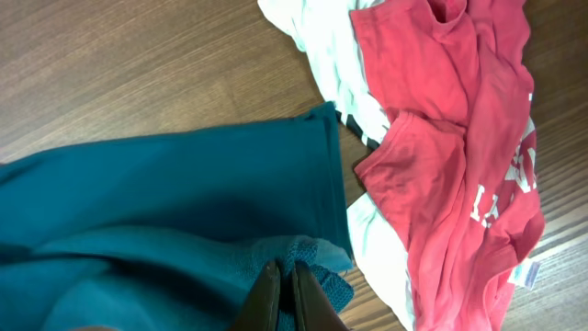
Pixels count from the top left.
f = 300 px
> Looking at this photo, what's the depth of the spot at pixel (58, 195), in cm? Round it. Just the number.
38
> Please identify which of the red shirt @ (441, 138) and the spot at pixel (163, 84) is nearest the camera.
red shirt @ (441, 138)
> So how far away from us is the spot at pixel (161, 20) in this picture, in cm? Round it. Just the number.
37
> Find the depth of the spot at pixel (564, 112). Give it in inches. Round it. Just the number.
14
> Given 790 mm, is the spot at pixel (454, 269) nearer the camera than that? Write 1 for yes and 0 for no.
1
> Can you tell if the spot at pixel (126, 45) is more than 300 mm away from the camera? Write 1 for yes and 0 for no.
1
